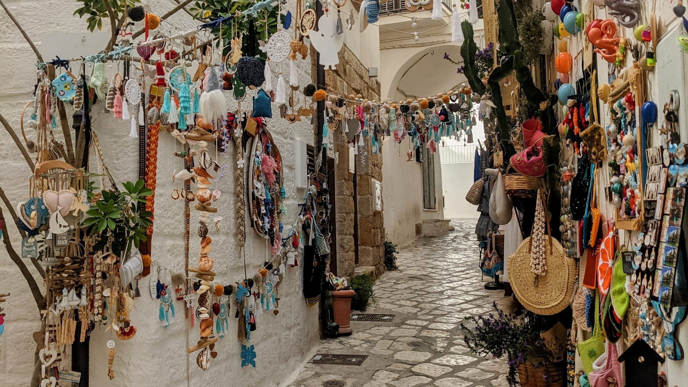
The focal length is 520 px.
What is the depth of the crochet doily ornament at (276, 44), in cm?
220.3
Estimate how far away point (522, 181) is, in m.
3.068
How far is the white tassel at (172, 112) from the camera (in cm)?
219.7
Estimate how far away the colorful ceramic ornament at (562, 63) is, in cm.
274.0
